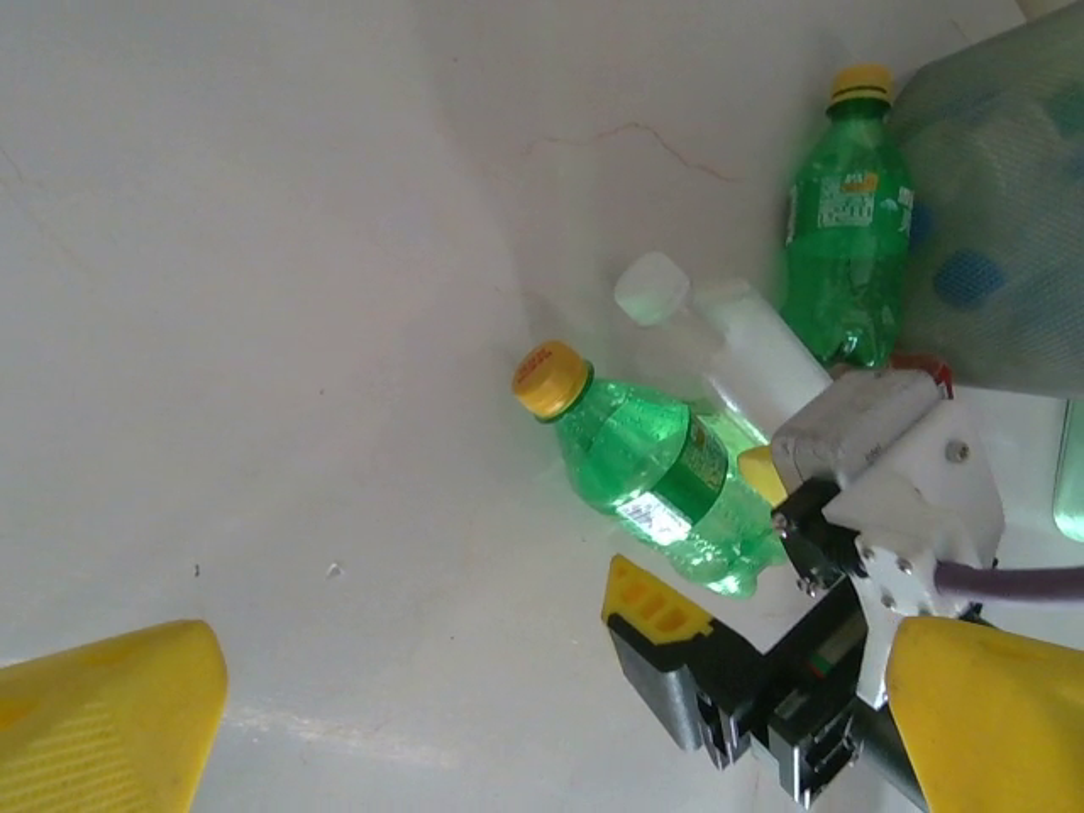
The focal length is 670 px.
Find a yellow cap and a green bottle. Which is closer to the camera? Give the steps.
Yellow cap: at (551, 376), depth ≈ 26.2 cm
Green bottle: at (852, 193), depth ≈ 33.7 cm
Comparison: 26.2 < 33.7
Answer: yellow cap
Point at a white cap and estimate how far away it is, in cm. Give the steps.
Pixel: (652, 288)
Opposite edges: (628, 315), (677, 265)
Size in the image = √((677 − 628)² + (315 − 265)²) = 70 px
Actual size ≈ 3.0 cm
Depth = focal length × actual size / size in the image = 670 × 3.0 / 70 = 28.7 cm
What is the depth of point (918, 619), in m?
0.087
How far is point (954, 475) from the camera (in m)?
0.164
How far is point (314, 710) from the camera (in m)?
0.265
